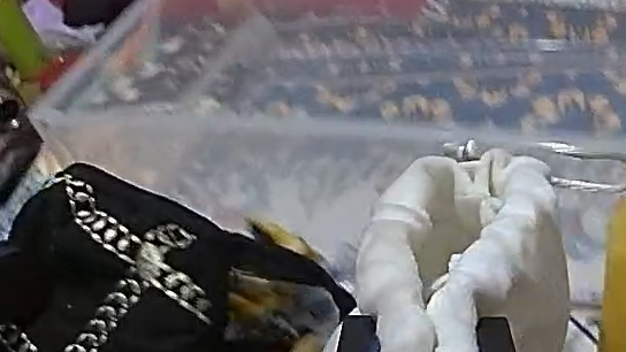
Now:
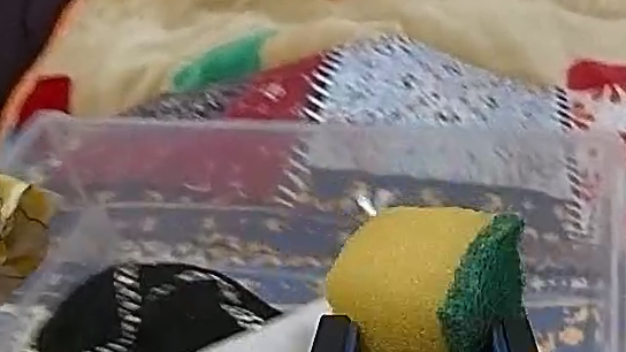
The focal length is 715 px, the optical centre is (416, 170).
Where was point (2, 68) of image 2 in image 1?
out of view
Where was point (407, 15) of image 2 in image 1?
out of view
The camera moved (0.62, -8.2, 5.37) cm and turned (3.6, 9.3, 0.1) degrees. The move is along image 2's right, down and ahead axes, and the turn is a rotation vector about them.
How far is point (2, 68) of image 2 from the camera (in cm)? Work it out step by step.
Same point in image 1: out of view, so can't triangulate
Estimated depth ≈ 72.7 cm
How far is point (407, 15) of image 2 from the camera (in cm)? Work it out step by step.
Same point in image 1: out of view, so can't triangulate
Estimated depth ≈ 53.7 cm
